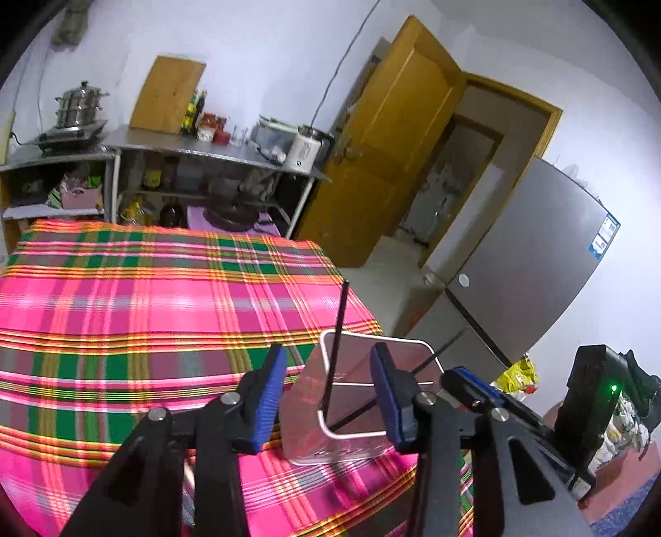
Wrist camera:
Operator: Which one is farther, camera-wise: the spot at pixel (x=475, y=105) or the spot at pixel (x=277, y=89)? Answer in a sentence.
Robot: That's the spot at pixel (x=475, y=105).
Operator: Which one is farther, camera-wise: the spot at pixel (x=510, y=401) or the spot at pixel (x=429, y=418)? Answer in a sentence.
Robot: That's the spot at pixel (x=510, y=401).
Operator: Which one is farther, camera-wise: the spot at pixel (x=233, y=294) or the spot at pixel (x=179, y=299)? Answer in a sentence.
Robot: That's the spot at pixel (x=233, y=294).
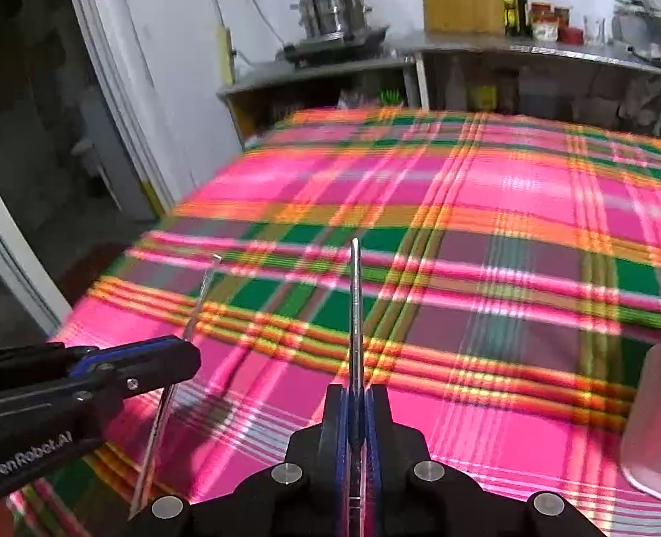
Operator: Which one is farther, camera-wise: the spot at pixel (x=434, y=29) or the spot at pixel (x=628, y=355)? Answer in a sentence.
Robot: That's the spot at pixel (x=434, y=29).
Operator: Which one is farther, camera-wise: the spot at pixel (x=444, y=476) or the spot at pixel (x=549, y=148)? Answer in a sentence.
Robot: That's the spot at pixel (x=549, y=148).
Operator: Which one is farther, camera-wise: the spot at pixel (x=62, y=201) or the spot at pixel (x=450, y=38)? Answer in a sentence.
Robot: That's the spot at pixel (x=62, y=201).
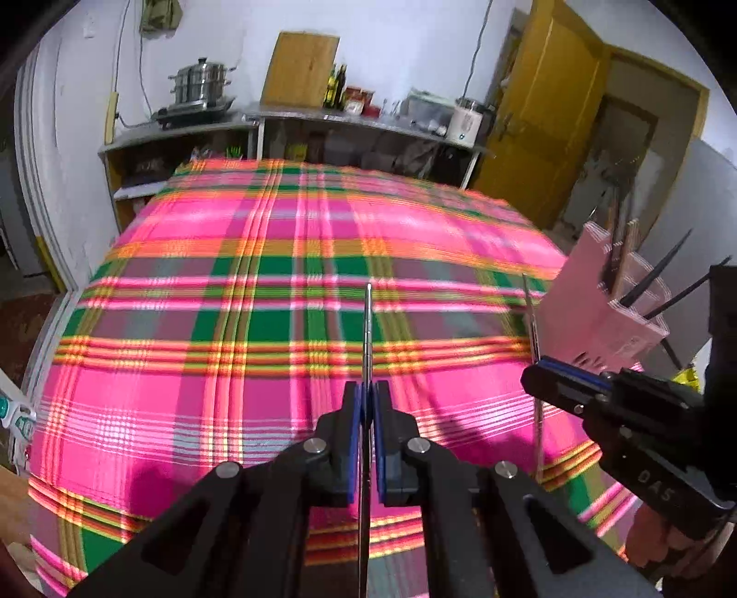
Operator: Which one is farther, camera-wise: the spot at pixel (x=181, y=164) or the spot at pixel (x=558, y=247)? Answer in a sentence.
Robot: That's the spot at pixel (x=558, y=247).
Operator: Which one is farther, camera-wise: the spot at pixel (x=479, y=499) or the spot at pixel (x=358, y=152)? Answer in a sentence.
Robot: That's the spot at pixel (x=358, y=152).
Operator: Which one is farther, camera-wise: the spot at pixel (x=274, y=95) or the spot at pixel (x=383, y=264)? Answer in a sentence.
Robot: That's the spot at pixel (x=274, y=95).
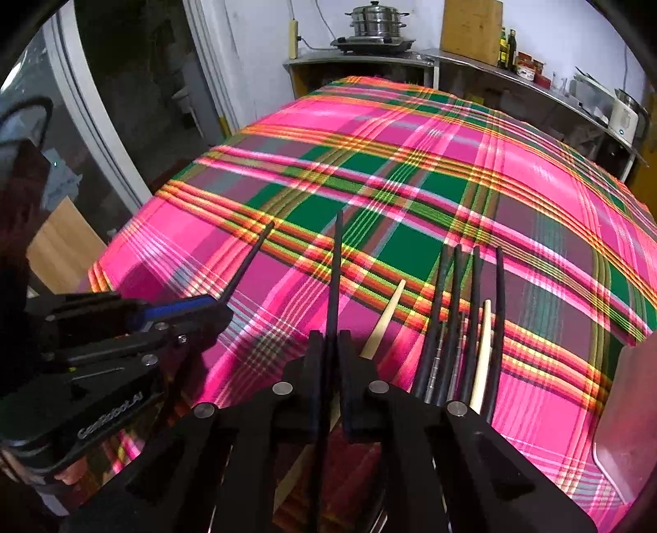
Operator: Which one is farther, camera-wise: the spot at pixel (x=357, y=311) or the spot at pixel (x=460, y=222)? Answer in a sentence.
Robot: That's the spot at pixel (x=460, y=222).
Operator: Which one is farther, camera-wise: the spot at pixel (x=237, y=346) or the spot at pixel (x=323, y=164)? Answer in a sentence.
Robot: That's the spot at pixel (x=323, y=164).
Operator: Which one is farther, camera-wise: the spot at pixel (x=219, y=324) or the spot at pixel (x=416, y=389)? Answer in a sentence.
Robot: That's the spot at pixel (x=219, y=324).
